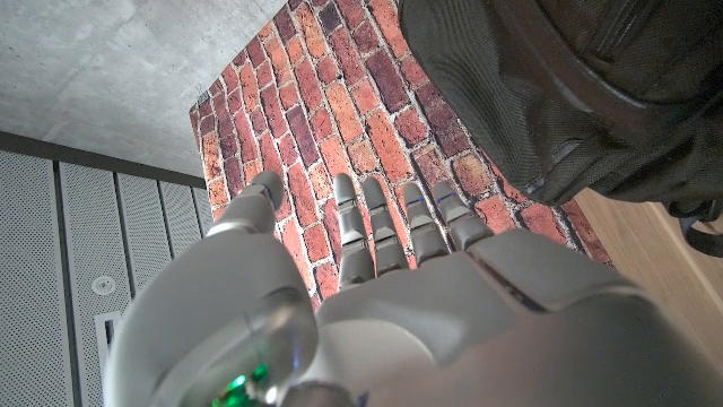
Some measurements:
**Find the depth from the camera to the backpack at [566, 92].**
6.1 inches from the camera.

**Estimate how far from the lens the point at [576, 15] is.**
Looks like 5.1 inches.

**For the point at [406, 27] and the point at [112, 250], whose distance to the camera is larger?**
The point at [112, 250] is more distant.

